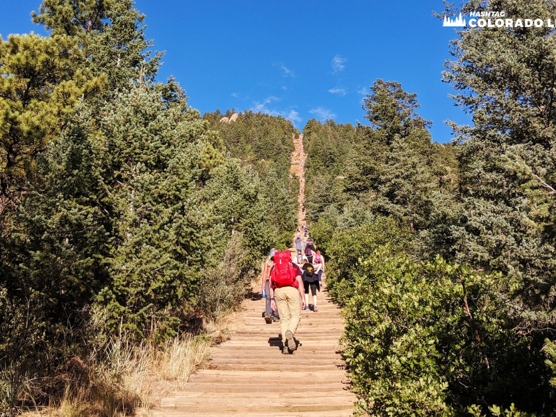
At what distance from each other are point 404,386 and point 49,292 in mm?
5024

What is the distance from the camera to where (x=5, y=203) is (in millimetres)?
10030

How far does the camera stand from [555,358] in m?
2.46

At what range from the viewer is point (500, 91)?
453 inches

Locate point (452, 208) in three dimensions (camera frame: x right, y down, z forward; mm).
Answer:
(6280, 13, 12762)

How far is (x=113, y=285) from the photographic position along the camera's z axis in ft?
18.7

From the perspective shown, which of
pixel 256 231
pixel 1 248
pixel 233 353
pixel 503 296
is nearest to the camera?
pixel 1 248

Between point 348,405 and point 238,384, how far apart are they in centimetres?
165

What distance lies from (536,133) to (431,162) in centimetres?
3045

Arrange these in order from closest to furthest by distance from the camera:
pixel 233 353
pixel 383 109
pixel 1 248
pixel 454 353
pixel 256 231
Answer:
1. pixel 454 353
2. pixel 1 248
3. pixel 233 353
4. pixel 256 231
5. pixel 383 109

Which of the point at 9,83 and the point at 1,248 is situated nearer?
the point at 1,248

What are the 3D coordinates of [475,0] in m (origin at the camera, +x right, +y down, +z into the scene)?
(7.43, -7.82, 13.28)

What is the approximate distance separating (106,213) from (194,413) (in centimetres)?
361

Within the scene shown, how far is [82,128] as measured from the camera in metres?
5.98

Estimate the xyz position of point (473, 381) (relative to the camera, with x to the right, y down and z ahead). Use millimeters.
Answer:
(1783, 1574, 3223)

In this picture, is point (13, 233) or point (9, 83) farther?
point (9, 83)

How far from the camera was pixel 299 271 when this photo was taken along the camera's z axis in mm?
7390

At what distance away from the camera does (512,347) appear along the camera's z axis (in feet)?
10.00

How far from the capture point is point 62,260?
17.1ft

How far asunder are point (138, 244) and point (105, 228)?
0.74m

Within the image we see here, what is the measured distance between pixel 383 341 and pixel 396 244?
11.6 m

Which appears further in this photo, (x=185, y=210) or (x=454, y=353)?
(x=185, y=210)

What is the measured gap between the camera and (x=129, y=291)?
5625 mm
